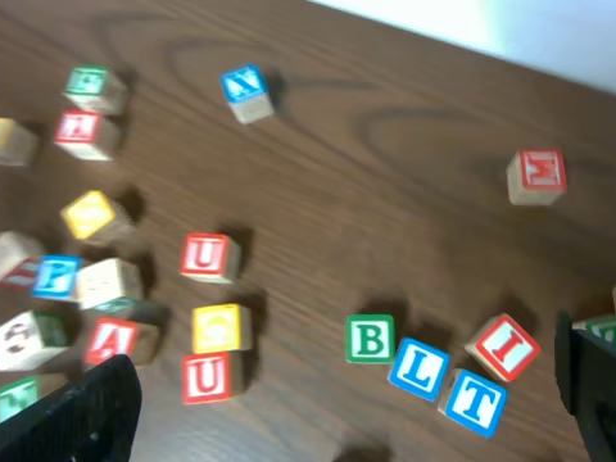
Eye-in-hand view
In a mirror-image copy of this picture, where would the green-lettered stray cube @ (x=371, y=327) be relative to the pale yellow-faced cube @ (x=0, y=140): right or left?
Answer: Left
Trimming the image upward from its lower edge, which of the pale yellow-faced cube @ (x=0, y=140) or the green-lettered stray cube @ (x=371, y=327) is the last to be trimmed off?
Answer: The pale yellow-faced cube
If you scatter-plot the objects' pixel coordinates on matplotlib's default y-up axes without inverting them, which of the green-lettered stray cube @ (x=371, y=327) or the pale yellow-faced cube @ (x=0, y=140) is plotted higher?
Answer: The green-lettered stray cube
